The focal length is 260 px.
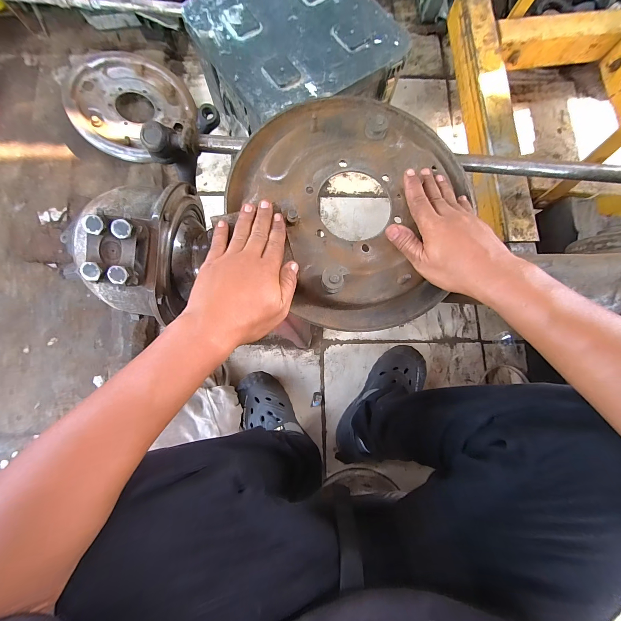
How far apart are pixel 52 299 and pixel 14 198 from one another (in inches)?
11.13

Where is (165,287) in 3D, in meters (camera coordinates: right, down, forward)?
(-0.171, -0.027, 0.312)

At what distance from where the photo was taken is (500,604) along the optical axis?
245 millimetres

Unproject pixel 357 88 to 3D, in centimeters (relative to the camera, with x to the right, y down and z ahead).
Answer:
(9.6, -45.7, 54.4)

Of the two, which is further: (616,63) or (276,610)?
(616,63)

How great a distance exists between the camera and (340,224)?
28.23 inches

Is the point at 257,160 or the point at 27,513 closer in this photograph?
the point at 27,513

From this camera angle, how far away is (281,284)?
0.897ft

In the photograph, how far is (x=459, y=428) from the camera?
32.9 centimetres

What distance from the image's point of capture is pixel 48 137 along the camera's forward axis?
691mm

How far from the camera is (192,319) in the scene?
22.1cm

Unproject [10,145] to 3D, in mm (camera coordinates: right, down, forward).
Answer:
(-768, -422, 678)

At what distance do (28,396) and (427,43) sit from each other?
1420 mm

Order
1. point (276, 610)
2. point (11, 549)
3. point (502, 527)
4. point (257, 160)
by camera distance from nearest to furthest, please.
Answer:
1. point (11, 549)
2. point (276, 610)
3. point (502, 527)
4. point (257, 160)

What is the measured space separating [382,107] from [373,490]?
24.85 inches

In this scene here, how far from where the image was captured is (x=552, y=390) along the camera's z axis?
0.274 m

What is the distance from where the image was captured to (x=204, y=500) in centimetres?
22.8

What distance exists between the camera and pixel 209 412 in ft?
1.731

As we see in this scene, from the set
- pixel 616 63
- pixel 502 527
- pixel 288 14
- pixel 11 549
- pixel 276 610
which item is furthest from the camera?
pixel 616 63

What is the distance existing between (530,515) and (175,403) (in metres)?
0.329

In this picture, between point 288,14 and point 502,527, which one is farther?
point 288,14

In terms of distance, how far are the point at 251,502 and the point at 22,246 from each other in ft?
2.718

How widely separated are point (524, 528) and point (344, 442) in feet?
1.152
